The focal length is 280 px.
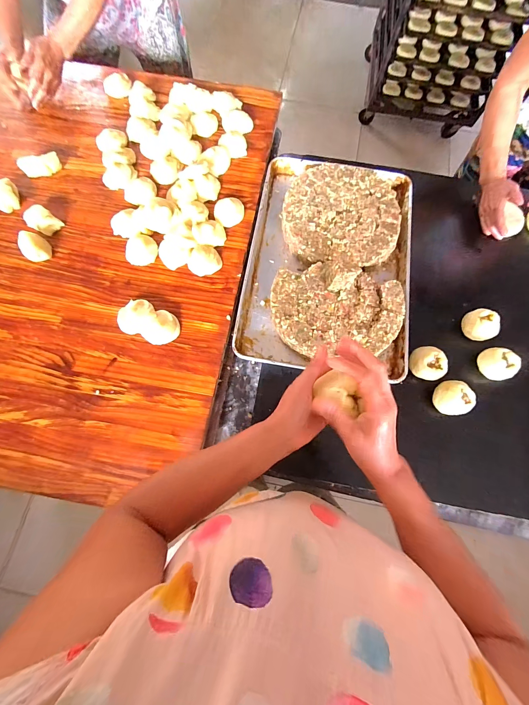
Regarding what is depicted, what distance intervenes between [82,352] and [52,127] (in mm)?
762

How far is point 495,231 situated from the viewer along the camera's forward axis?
773mm

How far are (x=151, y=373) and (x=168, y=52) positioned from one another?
1304 millimetres

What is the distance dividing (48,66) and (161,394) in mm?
1002

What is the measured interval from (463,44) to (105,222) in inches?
81.24

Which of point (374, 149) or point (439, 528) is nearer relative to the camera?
point (439, 528)

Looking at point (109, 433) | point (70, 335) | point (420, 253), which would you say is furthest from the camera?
point (420, 253)

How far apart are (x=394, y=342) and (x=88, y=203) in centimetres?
88.1

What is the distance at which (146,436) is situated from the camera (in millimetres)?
587

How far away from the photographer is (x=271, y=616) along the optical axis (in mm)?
203

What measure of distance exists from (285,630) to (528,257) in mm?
1051

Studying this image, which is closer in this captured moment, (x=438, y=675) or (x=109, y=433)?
(x=438, y=675)

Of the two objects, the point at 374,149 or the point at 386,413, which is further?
the point at 374,149

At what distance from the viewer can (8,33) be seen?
0.851 metres

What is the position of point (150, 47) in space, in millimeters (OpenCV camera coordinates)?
(-441, -1183, 1074)

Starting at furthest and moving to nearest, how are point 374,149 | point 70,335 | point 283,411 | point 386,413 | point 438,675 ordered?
point 374,149 → point 70,335 → point 283,411 → point 386,413 → point 438,675

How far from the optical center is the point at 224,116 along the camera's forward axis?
829 millimetres

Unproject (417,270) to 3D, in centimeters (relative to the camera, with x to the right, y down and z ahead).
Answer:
(42.2, -22.6, 76.3)

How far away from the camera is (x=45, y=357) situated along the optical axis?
24.42 inches

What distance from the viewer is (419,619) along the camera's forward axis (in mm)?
221

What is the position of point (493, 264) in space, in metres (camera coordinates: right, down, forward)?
(0.649, -0.249, 0.785)

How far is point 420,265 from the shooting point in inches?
30.23

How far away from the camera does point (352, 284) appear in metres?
0.673
